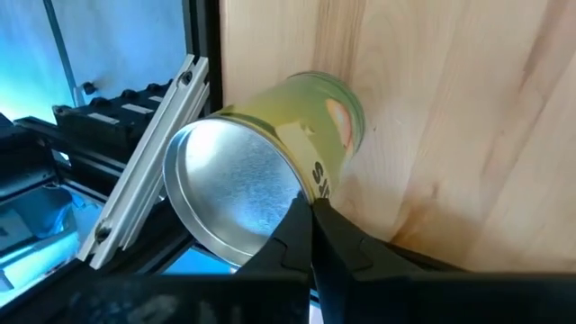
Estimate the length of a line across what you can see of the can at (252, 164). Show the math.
Physical span ≈ 10.8 cm
Endpoints: (182, 219), (349, 90)
Span in pixels = sqrt((349 - 182)^2 + (219 - 90)^2) = 211 px
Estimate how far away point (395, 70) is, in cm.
15.4
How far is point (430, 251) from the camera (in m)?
0.190
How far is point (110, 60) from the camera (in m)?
0.989
